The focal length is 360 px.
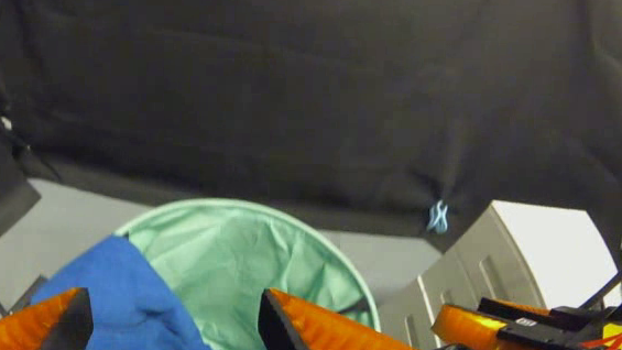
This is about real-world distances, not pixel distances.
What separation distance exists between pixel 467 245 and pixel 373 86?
0.497 m

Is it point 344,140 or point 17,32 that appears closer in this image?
point 17,32

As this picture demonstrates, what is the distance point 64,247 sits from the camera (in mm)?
724

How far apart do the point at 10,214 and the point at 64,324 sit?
0.918 metres

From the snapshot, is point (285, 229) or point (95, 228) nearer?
point (285, 229)

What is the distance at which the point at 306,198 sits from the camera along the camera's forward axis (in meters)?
1.102

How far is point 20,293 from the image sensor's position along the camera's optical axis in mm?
572

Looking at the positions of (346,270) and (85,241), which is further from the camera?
(85,241)

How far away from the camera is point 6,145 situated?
68.3 cm

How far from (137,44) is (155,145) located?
1.041 feet

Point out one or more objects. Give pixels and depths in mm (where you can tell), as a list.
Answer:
- white cabinet [524,252]
- blue clothes [143,336]
- green hamper [236,258]: 576 mm

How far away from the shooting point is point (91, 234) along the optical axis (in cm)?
79.0

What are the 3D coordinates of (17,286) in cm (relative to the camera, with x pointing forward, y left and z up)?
(58.0, 65.3, -33.7)

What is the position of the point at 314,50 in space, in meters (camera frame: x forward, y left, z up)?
(0.769, -0.023, 0.319)

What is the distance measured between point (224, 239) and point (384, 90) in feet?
1.993

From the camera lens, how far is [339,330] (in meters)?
0.124

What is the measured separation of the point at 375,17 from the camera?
74.9cm

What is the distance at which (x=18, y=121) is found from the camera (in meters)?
0.692
